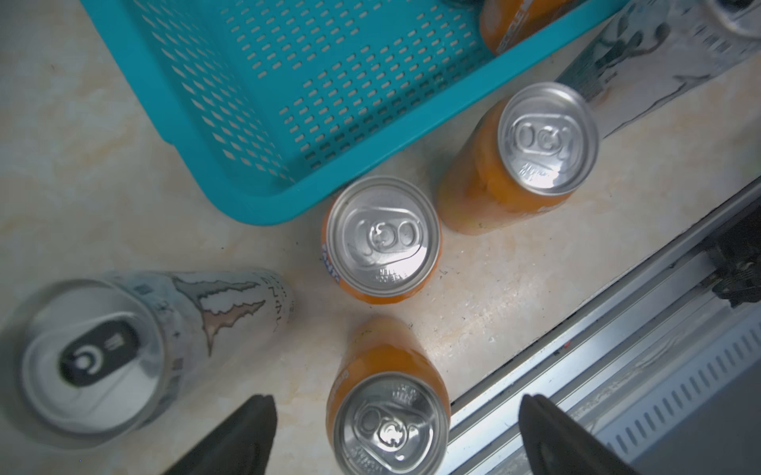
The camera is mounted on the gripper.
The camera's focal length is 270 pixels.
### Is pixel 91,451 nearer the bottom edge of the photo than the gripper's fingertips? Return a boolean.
True.

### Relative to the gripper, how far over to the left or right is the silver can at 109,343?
Best guess: 9.2 centimetres to the left.

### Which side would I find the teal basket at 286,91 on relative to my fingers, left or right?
Pretty sure it's left.

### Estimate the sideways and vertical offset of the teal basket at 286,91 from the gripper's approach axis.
Shift 8.9 centimetres to the left and 9.8 centimetres up.

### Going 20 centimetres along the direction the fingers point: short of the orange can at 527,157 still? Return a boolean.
false

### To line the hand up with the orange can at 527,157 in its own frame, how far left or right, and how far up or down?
To center the orange can at 527,157 on the tool axis, the gripper moves 6.8 centimetres to the right and 6.6 centimetres up.

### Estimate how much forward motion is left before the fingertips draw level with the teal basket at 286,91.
The teal basket at 286,91: 20.5 centimetres.

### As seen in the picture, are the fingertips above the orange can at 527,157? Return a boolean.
False.

